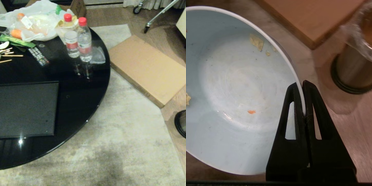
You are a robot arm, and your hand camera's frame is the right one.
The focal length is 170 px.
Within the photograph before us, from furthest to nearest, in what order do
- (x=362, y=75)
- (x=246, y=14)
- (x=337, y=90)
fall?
1. (x=246, y=14)
2. (x=337, y=90)
3. (x=362, y=75)

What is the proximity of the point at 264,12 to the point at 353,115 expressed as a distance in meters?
0.73

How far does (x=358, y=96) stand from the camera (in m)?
0.74

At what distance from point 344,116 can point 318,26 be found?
0.46 metres

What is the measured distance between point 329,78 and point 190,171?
2.324ft

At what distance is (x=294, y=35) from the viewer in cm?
87.6

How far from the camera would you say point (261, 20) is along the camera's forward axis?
927mm

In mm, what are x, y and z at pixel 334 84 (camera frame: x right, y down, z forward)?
(263, -36, 772)

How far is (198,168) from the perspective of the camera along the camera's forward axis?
67.3cm

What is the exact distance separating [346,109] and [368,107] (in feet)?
0.34

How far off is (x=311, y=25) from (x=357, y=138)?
57.4 centimetres

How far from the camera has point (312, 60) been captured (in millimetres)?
819

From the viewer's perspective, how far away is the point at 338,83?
30.16 inches

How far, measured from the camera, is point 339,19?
831 millimetres

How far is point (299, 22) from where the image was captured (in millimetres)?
839

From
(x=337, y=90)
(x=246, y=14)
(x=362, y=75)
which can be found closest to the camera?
(x=362, y=75)

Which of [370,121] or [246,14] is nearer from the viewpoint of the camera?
[370,121]

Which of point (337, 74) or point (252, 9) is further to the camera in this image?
point (252, 9)

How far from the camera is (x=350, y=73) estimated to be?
661mm

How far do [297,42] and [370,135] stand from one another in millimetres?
560

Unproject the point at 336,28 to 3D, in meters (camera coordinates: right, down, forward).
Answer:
(0.299, -0.336, 0.850)

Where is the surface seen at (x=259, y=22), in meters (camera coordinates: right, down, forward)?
(-0.106, -0.384, 0.923)
